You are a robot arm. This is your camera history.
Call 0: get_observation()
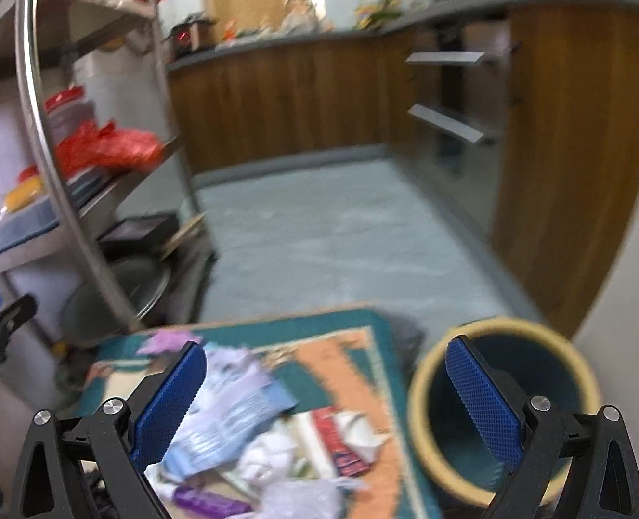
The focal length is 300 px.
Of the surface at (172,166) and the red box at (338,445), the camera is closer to the red box at (338,445).
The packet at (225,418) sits 0.28m from the camera.
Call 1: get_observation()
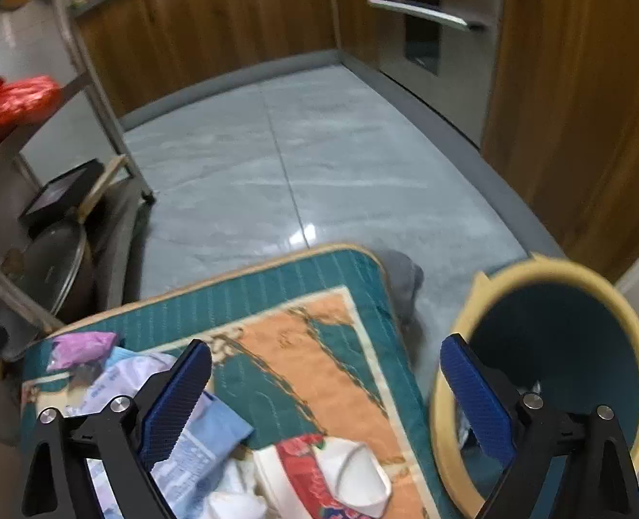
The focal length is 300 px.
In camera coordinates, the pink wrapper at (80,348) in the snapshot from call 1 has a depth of 0.22m.
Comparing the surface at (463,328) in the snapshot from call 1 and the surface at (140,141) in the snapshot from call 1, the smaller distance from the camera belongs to the surface at (463,328) in the snapshot from call 1.
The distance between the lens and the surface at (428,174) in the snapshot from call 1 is 0.71m.
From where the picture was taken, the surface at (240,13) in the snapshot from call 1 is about 0.97m away.
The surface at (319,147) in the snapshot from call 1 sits 0.83m from the camera.
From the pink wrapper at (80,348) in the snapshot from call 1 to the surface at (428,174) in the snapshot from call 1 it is 0.78m.
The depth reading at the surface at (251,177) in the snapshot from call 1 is 0.78m.
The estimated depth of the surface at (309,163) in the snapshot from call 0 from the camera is 1.65m.
